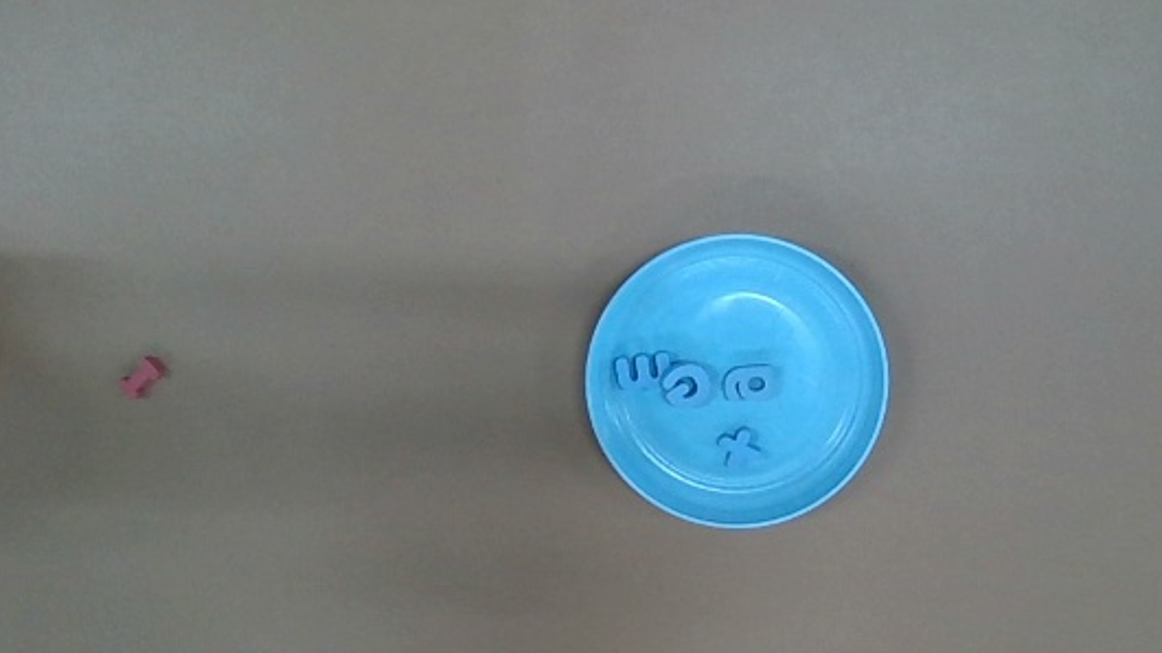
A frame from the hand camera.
(1) Estimate the distance from the camera to the blue plate.
Solution: Approximately 57.3 cm
(2) Check whether the width of the blue plate is under 40 cm. True or false?
Solution: True
